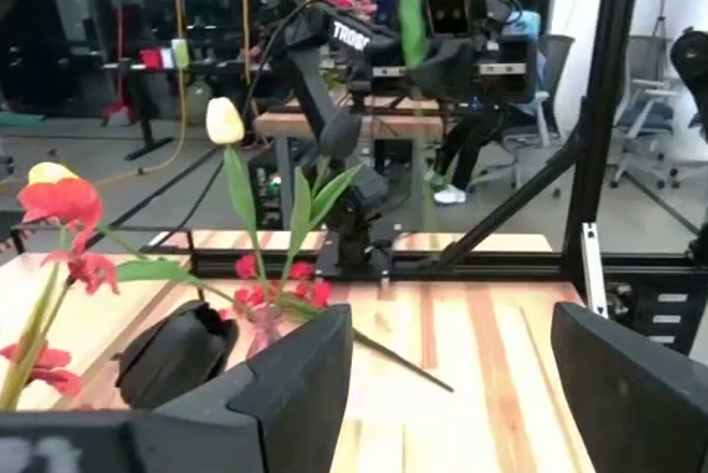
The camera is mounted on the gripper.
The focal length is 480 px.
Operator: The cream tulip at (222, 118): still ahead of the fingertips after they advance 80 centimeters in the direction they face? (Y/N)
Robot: N
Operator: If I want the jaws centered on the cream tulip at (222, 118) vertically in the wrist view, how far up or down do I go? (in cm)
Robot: Looks like 0.9 centimeters up.
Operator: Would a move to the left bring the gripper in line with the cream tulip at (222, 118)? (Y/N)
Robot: Y
